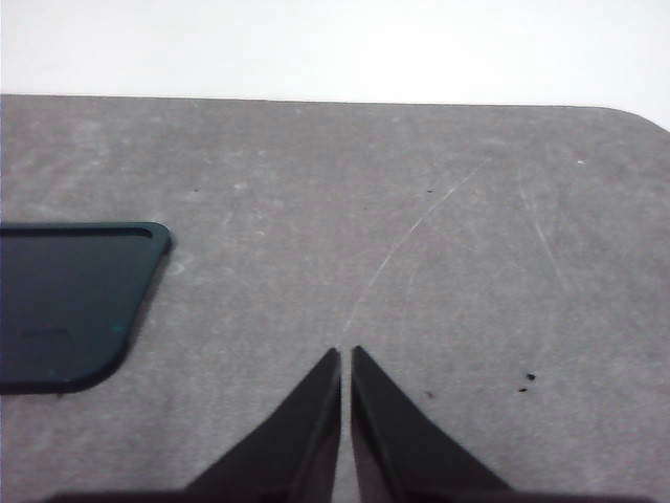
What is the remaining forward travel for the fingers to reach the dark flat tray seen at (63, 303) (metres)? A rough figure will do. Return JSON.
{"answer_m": 0.16}
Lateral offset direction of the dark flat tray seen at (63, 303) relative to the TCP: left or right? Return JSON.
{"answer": "left"}
